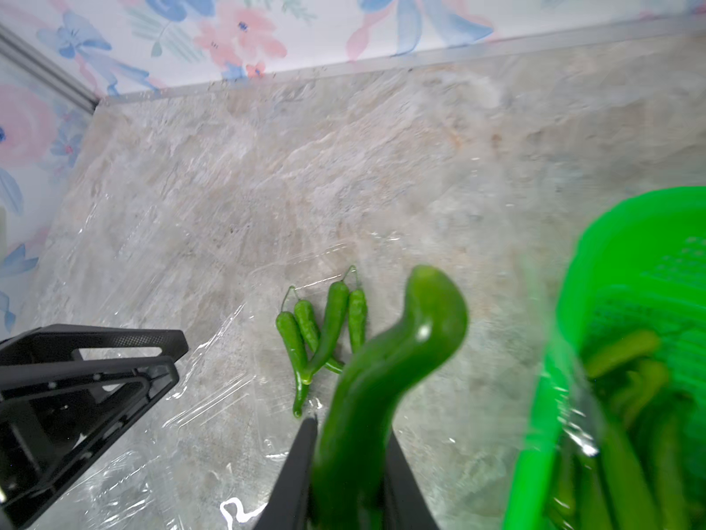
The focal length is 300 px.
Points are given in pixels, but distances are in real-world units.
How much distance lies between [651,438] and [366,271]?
255mm

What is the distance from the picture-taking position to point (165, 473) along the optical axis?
1.153 feet

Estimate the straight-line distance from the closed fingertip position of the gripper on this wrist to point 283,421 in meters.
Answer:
0.265

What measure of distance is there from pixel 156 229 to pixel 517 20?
1.818 feet

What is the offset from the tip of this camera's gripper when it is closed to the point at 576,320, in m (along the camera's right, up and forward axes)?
(0.138, 0.018, 0.087)

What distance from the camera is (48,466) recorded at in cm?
13.8

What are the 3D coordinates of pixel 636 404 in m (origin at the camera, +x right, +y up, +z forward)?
(0.203, -0.093, 0.211)

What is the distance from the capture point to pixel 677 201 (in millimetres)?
183

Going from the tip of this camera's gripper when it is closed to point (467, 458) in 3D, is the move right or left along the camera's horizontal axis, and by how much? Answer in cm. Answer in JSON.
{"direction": "right", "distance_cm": 10.2}

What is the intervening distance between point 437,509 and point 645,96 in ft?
1.381

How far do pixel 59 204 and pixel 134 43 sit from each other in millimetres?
310

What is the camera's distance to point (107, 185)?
527 mm

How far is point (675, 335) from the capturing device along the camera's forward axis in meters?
0.235

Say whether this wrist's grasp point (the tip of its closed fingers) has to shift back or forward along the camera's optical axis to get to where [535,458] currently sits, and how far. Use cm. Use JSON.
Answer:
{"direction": "forward", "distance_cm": 7.7}

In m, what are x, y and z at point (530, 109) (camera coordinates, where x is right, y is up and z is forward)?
(0.196, 0.160, 0.326)

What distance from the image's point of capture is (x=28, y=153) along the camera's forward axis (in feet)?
1.842

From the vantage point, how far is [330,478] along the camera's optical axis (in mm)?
67

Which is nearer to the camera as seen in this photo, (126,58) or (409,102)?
(409,102)

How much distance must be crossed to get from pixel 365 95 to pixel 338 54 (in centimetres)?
8.9

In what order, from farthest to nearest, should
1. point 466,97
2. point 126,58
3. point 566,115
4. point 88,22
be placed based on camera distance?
point 126,58
point 88,22
point 466,97
point 566,115

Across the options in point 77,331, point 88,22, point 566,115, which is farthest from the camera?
point 88,22

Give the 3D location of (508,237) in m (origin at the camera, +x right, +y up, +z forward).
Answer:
(0.158, 0.026, 0.301)

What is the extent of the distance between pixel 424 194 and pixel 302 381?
0.761 ft

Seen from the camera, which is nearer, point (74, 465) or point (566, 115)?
point (74, 465)

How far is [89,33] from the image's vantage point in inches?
19.04

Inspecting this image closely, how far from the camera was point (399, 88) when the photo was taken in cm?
38.6

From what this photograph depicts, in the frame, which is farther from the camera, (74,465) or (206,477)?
(206,477)
